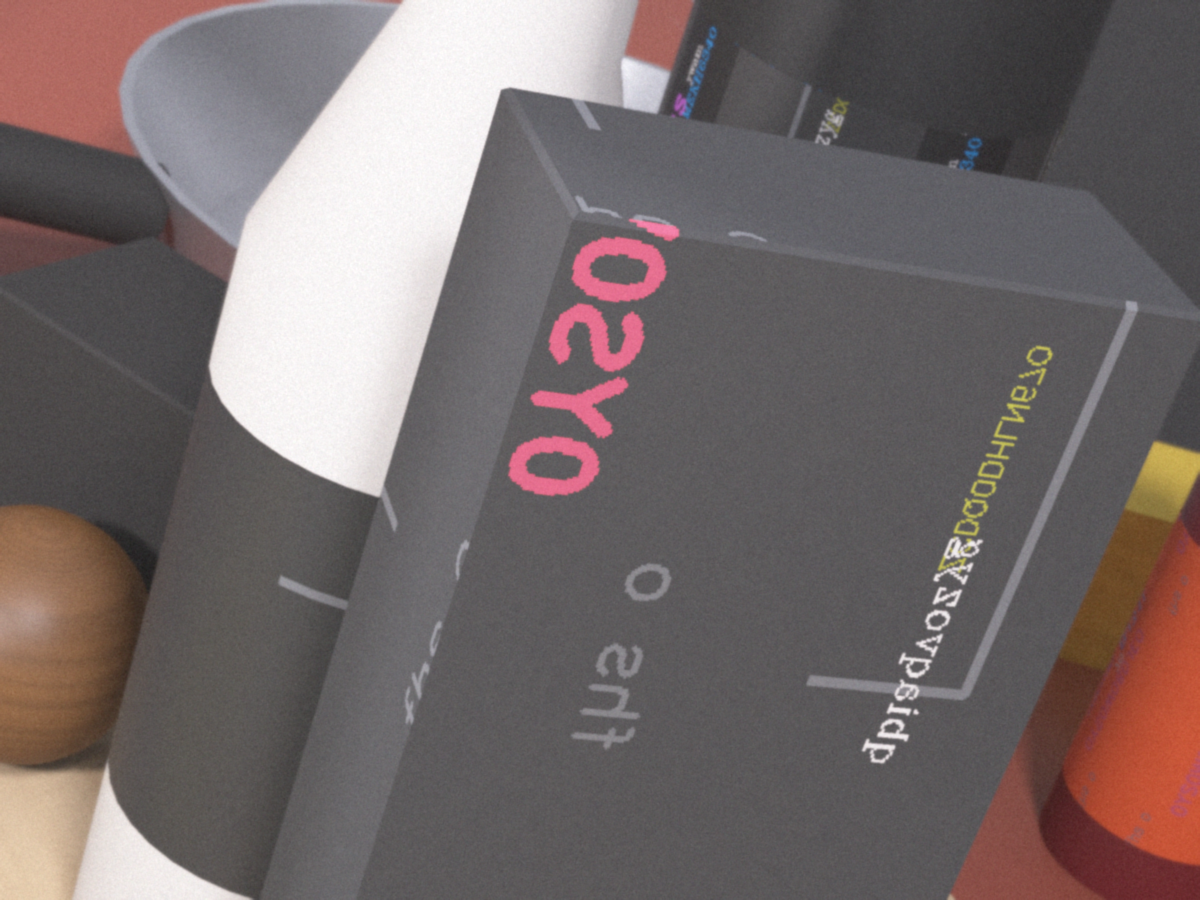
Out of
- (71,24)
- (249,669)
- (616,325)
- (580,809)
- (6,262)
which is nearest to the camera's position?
(616,325)

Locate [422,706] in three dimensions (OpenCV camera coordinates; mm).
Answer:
(-22, 31, 320)

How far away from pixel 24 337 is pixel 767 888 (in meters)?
0.21

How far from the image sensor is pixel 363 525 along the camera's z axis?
1.227 ft

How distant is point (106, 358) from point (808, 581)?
202mm

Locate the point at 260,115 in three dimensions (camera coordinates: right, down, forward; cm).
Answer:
(-9.6, -9.5, 73.8)

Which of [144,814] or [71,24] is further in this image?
[71,24]

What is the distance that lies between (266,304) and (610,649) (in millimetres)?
82

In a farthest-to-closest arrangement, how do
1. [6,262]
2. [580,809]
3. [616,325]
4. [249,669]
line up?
[6,262], [249,669], [580,809], [616,325]

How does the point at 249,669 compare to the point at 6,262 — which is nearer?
the point at 249,669

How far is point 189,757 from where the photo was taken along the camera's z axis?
15.74 inches

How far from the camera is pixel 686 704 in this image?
331 mm

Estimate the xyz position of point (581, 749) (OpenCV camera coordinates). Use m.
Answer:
(-0.002, 0.038, 0.330)

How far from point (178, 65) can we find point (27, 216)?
0.355ft

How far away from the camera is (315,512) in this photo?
0.38 meters

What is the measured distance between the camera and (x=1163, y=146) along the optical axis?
1.13m

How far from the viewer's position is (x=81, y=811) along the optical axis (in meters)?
0.48

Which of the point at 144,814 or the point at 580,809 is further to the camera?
the point at 144,814

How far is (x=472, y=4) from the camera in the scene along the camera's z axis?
35.4cm

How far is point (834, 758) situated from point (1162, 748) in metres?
0.21

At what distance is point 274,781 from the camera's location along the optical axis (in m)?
0.40

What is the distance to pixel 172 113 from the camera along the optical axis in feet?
2.28

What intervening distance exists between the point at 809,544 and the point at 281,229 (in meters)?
0.10
